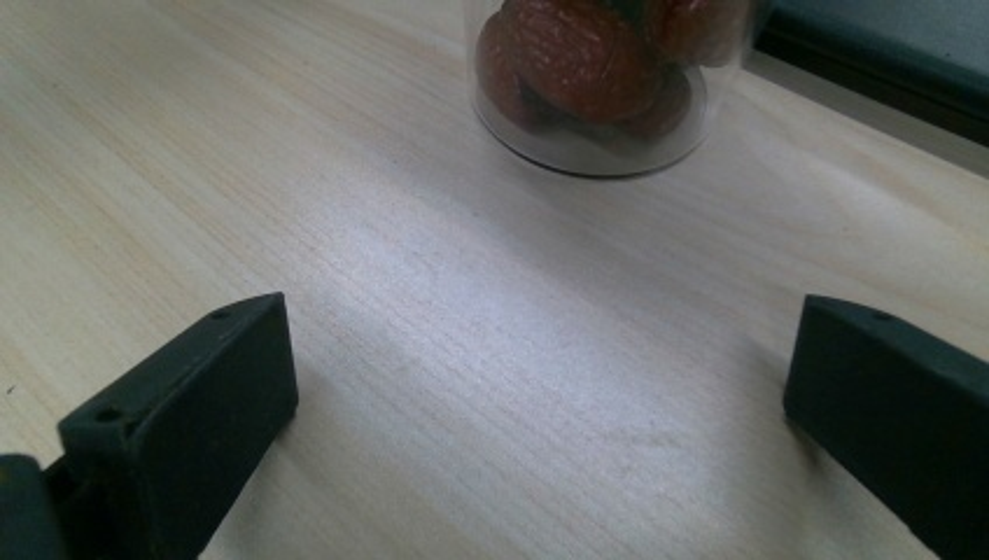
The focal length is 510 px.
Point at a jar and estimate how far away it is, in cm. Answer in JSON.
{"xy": [602, 75], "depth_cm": 9.8}
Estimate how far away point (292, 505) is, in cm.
8.9
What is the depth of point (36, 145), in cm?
12.6
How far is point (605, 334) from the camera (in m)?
0.103
